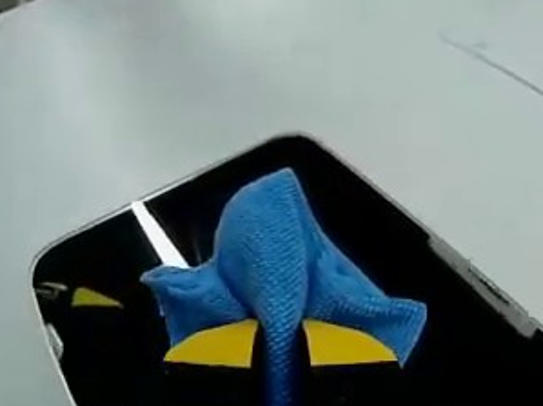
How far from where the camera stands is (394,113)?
0.761 ft

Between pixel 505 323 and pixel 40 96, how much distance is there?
32.6 centimetres

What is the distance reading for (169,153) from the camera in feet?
0.676

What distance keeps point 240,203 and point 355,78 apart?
167mm

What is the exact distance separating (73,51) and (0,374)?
0.290 m

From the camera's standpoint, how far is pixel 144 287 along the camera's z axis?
0.481 feet

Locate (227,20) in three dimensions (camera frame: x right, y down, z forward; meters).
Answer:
(-0.041, -0.172, 0.331)

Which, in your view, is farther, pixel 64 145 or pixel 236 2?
pixel 236 2

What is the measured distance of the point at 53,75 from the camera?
0.271 m

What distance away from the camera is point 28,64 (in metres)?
0.289

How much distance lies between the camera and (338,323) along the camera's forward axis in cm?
11.7

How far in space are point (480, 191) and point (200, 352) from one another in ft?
0.549

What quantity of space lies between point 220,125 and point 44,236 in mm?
119

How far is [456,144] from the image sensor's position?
21.2cm

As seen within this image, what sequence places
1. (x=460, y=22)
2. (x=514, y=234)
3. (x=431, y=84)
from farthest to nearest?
1. (x=460, y=22)
2. (x=431, y=84)
3. (x=514, y=234)

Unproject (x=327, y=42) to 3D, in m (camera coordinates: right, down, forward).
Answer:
(0.048, -0.134, 0.299)

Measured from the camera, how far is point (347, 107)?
235 mm

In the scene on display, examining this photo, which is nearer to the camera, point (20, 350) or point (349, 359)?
point (349, 359)

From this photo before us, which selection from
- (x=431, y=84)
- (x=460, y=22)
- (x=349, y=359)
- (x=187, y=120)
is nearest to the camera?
(x=349, y=359)

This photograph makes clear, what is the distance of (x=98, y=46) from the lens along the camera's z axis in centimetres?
30.4

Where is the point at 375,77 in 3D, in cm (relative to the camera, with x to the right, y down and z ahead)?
(7.6, -9.0, 26.1)

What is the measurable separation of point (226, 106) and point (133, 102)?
6.5 cm

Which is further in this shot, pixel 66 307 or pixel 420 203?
pixel 420 203
